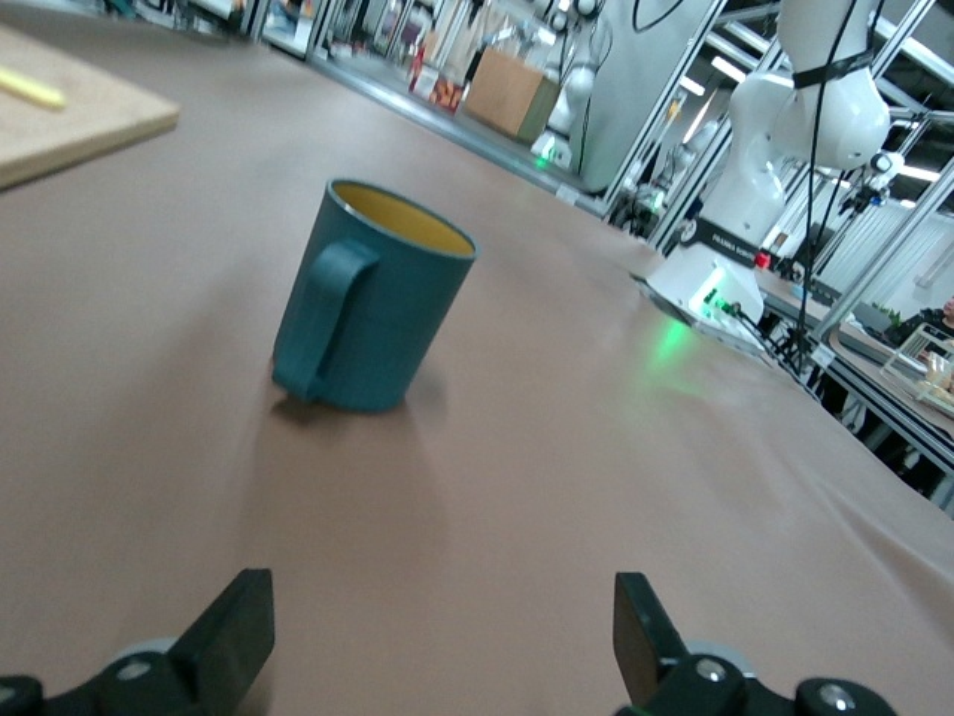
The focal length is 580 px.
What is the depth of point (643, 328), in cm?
75.7
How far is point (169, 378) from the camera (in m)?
0.26
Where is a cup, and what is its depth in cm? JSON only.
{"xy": [382, 269], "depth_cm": 24.9}
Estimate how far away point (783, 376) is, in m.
0.93
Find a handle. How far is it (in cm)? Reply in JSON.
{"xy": [346, 260], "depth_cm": 23.7}
